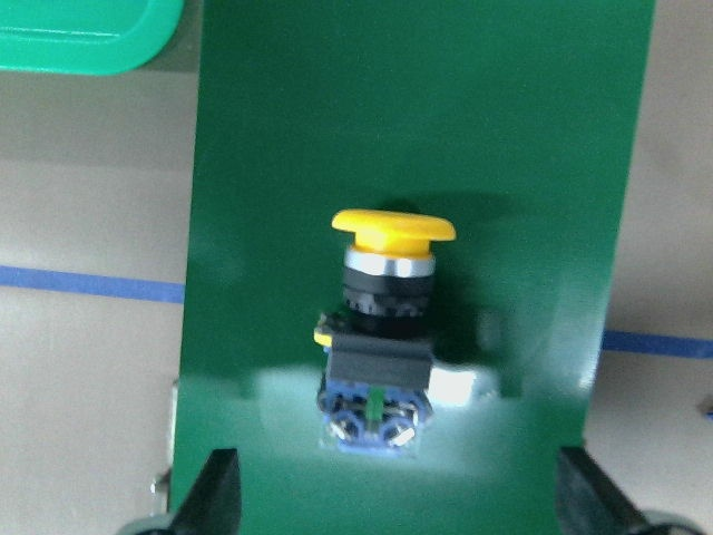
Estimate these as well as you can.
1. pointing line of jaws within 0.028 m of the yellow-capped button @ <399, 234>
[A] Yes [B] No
B
